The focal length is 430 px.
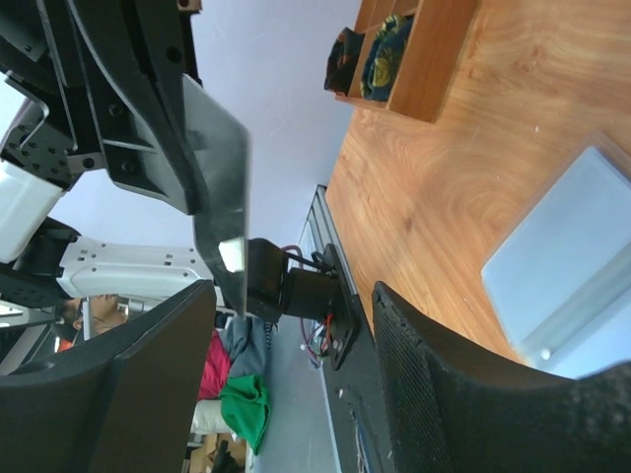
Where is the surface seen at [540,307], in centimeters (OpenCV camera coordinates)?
(11.3, 3.6, 21.4)

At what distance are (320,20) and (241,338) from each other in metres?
0.64

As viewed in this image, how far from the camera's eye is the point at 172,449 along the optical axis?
0.337 ft

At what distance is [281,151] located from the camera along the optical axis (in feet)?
2.54

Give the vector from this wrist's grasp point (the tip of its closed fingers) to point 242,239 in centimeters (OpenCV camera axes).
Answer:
(-1.6, -1.8, -0.1)

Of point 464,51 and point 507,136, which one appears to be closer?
point 507,136

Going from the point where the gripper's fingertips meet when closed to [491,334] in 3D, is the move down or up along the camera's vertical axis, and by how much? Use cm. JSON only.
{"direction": "down", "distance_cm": 4.2}

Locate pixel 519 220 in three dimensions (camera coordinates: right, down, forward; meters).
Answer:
(0.124, -0.010, 0.261)

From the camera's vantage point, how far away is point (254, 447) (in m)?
0.79

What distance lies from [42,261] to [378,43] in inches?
17.66

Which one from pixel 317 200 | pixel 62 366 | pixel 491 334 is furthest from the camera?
pixel 317 200

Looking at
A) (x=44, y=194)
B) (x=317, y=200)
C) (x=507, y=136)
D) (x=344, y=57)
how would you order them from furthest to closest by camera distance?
(x=317, y=200), (x=344, y=57), (x=44, y=194), (x=507, y=136)

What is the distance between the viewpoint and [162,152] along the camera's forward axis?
0.18m

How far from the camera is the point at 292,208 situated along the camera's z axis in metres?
0.83

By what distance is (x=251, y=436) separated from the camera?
0.79m

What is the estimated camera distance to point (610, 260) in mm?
183

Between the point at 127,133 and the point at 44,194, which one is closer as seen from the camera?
the point at 127,133

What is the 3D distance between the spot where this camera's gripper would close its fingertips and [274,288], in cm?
35.4

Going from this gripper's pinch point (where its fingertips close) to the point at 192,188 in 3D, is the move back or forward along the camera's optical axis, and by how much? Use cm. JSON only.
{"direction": "forward", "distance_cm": 2.9}

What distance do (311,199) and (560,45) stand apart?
59.2cm

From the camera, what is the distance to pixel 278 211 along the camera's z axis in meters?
0.83

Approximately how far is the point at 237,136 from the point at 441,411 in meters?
0.10

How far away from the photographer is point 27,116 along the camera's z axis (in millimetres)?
307

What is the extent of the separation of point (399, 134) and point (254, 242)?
213mm

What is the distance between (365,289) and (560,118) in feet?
0.92

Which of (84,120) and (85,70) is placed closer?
(85,70)

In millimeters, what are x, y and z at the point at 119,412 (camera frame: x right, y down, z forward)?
(-35, 31, 74)
